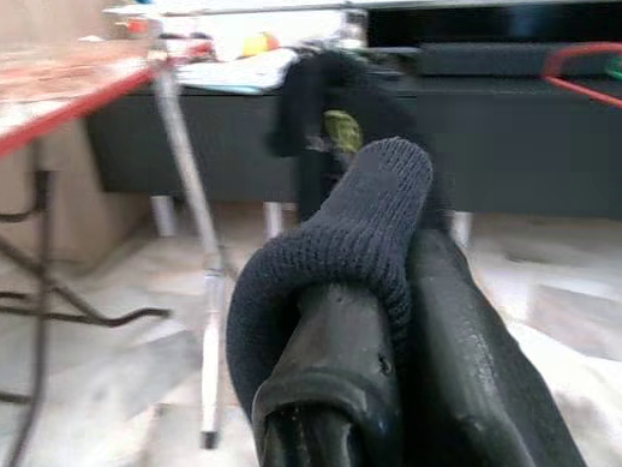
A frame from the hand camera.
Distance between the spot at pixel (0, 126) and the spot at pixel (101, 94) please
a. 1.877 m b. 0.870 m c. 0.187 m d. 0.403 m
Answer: c.
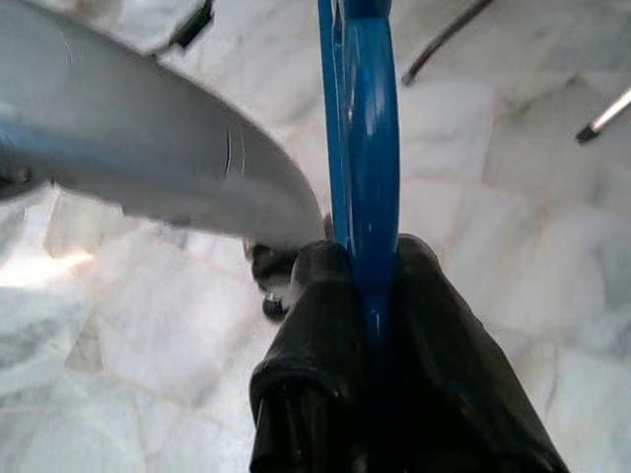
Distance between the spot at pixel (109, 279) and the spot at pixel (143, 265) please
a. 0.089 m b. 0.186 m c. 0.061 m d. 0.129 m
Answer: a.
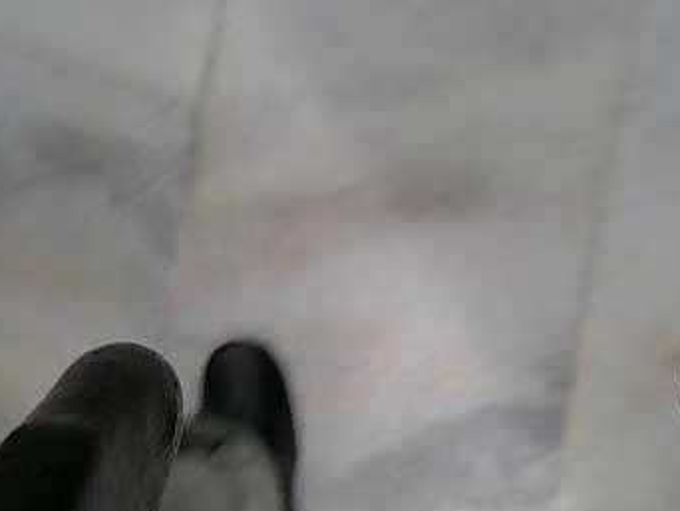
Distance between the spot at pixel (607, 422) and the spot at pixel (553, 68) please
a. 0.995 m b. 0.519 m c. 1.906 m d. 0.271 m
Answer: d.
